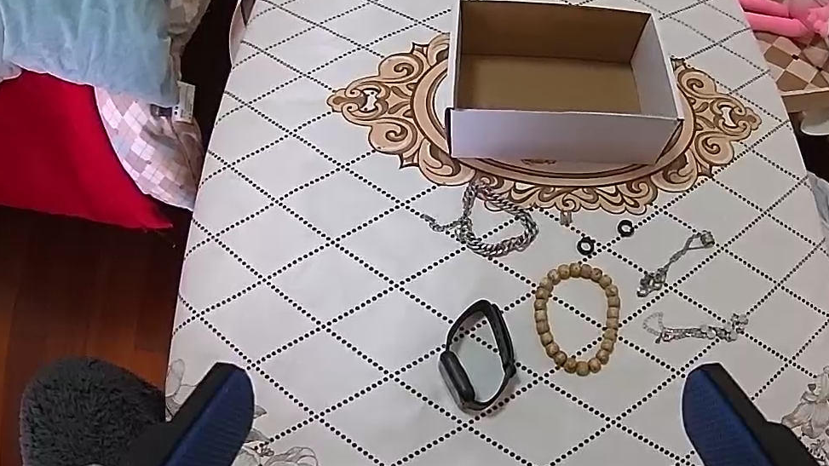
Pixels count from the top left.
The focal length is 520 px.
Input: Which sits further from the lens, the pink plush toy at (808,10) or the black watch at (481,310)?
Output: the pink plush toy
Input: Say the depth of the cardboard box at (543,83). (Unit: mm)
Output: approximately 468 mm
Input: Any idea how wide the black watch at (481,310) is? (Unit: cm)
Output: approximately 5.5 cm
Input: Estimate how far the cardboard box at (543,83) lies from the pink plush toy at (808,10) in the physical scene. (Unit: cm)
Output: approximately 60.8 cm
